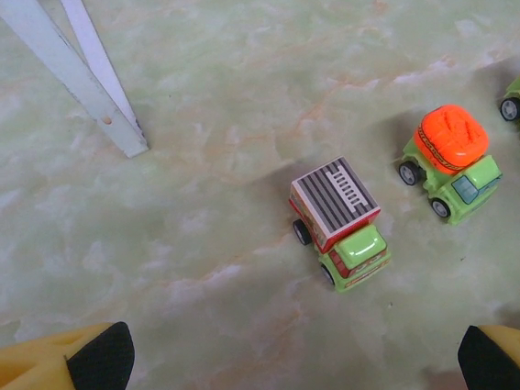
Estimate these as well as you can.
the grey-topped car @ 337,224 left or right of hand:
right
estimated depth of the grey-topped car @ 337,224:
0.14 m
